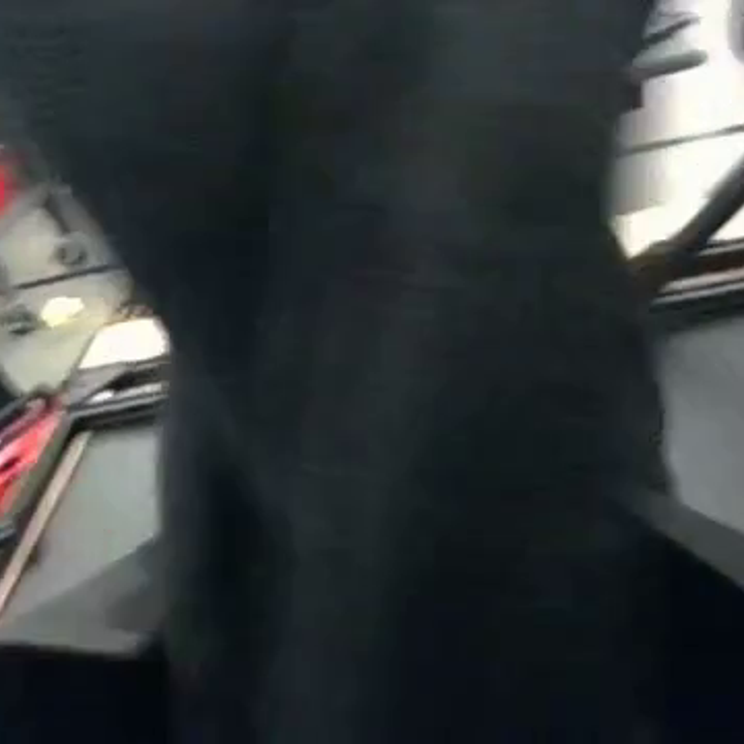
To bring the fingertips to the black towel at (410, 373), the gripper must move 0.3 in to the left, 1.3 in up and 1.4 in back.
